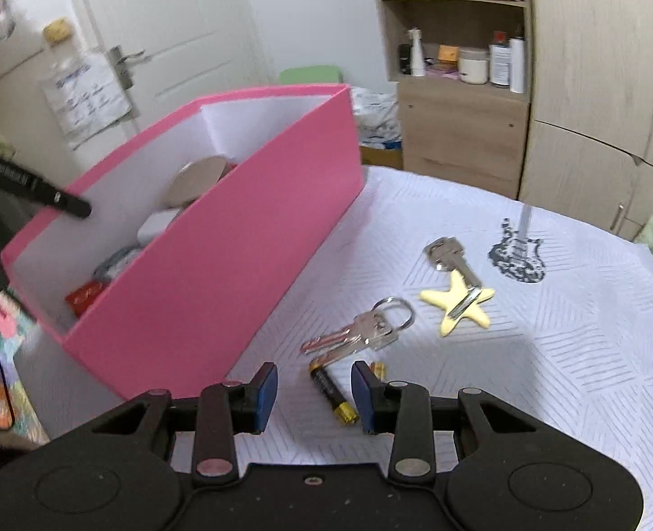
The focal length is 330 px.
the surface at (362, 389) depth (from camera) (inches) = 4.1
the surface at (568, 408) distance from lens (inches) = 5.7
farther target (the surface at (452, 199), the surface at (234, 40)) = surface at (234, 40)
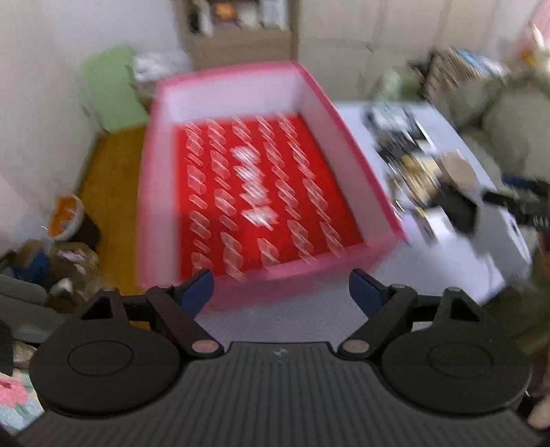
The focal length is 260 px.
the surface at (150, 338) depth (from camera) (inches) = 2.2
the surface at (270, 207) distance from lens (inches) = 10.7
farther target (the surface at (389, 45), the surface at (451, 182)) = surface at (389, 45)
